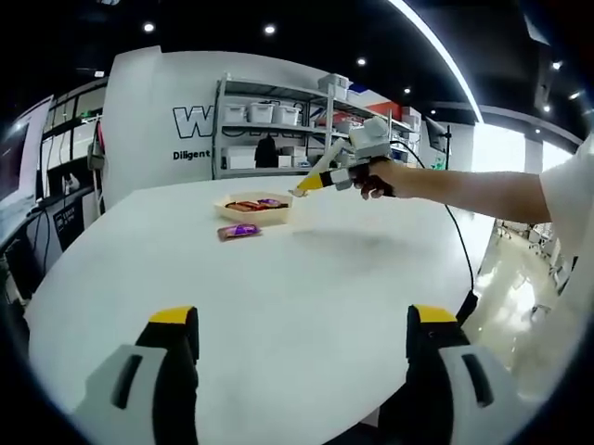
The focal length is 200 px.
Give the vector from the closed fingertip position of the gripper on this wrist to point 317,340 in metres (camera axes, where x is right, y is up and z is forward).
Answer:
(0.020, -0.065, 0.044)

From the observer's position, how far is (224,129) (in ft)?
7.513

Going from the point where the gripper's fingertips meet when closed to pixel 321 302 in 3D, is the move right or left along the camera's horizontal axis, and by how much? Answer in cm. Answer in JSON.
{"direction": "right", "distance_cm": 2.8}

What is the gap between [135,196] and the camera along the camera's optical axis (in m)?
0.716

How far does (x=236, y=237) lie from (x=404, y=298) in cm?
31.7

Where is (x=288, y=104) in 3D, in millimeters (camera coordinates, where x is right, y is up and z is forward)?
(-191, 1836, 2620)

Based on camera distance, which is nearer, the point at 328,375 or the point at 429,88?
the point at 328,375

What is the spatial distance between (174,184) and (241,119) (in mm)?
1253

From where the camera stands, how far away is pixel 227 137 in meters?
2.400

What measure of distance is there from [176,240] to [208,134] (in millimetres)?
2493

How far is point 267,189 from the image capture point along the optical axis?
2.750 ft

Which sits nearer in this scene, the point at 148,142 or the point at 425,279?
the point at 425,279

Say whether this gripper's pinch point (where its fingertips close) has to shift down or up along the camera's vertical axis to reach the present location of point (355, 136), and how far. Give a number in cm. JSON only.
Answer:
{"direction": "up", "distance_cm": 20.5}

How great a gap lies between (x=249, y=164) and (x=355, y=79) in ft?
9.117

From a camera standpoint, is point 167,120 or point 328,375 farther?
point 167,120

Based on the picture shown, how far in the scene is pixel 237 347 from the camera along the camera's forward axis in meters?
0.151

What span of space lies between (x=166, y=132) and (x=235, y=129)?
0.972m

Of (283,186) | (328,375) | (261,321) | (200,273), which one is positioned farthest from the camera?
(283,186)

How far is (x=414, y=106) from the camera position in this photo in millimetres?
3791

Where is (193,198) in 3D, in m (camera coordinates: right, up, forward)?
(-0.404, 0.092, 0.658)

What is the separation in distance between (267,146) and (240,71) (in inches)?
51.04

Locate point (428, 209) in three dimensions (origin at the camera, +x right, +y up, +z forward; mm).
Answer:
(568, 63, 737)

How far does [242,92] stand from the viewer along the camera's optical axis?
7.082 feet

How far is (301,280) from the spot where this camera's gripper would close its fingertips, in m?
0.142

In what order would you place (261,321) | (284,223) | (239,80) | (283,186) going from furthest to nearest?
(239,80)
(283,186)
(284,223)
(261,321)

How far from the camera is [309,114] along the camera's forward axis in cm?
280.8

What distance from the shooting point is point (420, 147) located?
172.13 inches
